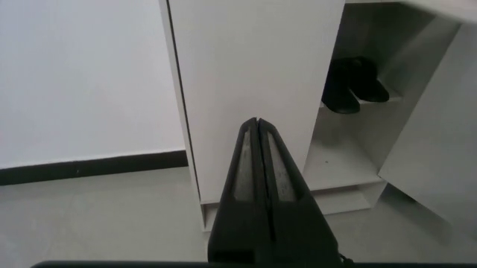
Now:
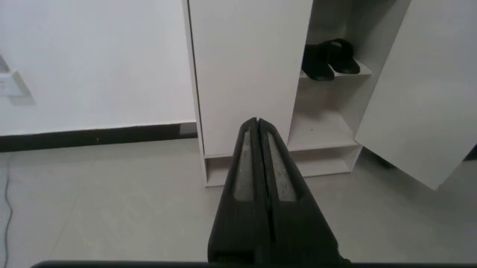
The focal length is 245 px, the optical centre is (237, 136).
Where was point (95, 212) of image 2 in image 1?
out of view
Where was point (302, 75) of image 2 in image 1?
[322, 104]
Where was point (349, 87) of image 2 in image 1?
[371, 112]
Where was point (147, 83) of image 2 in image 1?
[132, 108]
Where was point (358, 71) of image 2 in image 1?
[387, 99]
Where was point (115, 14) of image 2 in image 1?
[89, 31]
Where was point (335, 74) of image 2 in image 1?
[359, 102]
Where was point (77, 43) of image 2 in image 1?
[44, 65]
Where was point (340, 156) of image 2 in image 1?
[361, 190]
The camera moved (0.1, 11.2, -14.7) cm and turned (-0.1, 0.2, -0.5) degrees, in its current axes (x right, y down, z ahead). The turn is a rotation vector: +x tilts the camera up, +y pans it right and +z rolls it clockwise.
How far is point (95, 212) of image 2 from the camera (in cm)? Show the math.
In image 1: out of view, so can't triangulate
Depth by eye ≈ 85.1 cm
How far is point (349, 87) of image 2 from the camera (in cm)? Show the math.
In image 1: (371, 112)
Lens distortion: small
Without the rotation = (371, 112) rotated by (0.1, -0.2, 0.5) degrees = (370, 113)
Shift in y = 113 - 87 = 26 px
Pixels from centre = 113 - 136 = -23 px
Depth = (focal length × move down - pixels from centre × move ahead) / shift = (245 × 11.2 - (-23) × (-14.7)) / 26 = (2744 - 338.1) / 26 = 2405.9 / 26 = 92.5 cm
